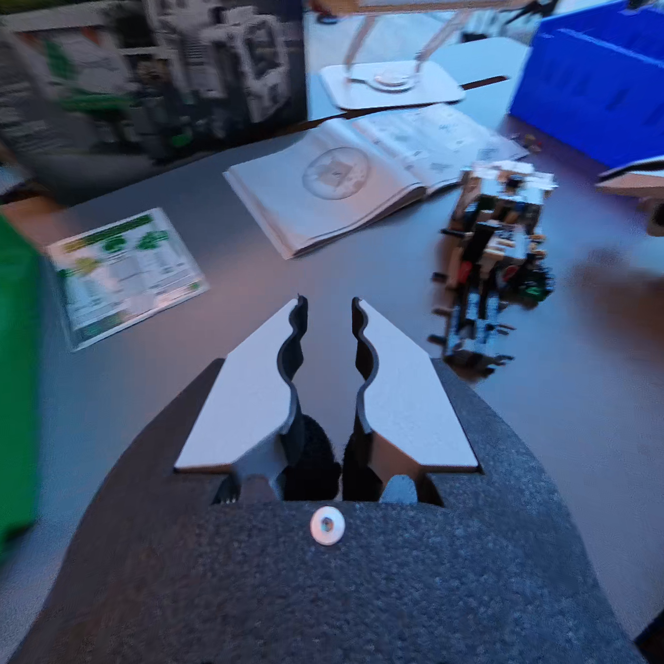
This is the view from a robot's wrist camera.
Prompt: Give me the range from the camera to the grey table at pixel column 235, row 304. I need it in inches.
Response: Approx. 10.4 in.

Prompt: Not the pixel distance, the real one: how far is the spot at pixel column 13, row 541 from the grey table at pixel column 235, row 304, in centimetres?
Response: Approx. 21.1 cm.

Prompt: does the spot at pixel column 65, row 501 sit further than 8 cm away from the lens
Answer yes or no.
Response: Yes.

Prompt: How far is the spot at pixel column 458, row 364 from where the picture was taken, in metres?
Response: Approx. 0.238 m.

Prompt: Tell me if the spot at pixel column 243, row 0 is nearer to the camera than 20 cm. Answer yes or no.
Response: No.

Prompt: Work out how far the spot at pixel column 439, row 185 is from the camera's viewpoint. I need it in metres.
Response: Approx. 0.340 m.

